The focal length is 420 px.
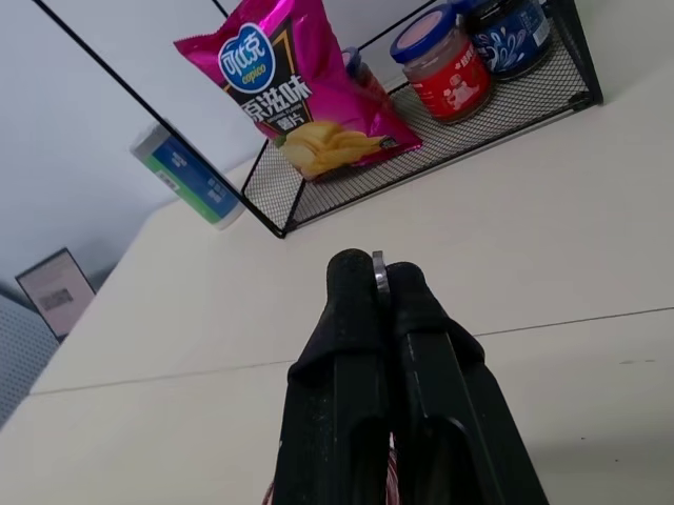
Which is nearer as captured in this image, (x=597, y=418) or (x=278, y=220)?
(x=597, y=418)

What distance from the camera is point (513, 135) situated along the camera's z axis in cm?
30.8

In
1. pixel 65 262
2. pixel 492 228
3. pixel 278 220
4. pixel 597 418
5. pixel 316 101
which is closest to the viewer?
pixel 597 418

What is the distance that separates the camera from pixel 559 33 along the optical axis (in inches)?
13.74

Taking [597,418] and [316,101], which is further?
[316,101]

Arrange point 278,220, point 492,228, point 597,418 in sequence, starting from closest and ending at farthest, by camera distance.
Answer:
point 597,418 → point 492,228 → point 278,220

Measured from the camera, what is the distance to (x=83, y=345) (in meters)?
0.601

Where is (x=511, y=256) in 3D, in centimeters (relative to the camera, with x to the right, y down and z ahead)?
(10.3, 0.1, 23.9)

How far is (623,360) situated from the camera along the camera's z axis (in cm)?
17.1

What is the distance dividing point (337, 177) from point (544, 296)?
270 millimetres

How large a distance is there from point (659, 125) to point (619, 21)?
135mm

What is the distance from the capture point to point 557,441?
0.167 meters

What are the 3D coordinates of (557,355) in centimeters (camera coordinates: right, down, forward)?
(10.3, 4.6, 18.9)

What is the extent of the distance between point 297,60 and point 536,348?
253 millimetres

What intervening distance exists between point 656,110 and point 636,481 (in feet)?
0.678

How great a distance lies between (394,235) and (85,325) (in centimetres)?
56.4

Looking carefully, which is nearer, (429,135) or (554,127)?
(554,127)

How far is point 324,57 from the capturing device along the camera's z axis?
321mm

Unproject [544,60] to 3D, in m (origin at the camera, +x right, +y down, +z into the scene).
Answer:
(0.176, -0.161, 0.341)

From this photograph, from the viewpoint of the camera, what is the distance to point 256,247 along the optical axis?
1.491 ft

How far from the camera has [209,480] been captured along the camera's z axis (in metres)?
0.274

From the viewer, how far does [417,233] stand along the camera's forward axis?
0.996 ft

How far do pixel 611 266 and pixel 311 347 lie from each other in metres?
0.190
